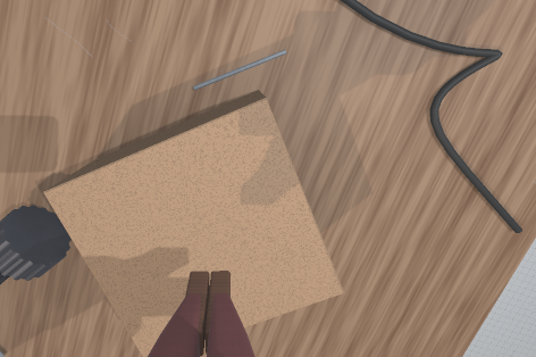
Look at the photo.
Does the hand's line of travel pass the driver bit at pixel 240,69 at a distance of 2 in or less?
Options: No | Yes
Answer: No
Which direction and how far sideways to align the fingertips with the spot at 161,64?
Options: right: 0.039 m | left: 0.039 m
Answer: left: 0.039 m
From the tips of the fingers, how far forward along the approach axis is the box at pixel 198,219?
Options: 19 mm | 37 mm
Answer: 37 mm
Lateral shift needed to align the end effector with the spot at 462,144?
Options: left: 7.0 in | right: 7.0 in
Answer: right: 7.0 in
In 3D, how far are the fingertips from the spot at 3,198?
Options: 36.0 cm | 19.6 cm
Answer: 19.6 cm
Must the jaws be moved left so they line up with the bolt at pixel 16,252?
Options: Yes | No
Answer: Yes
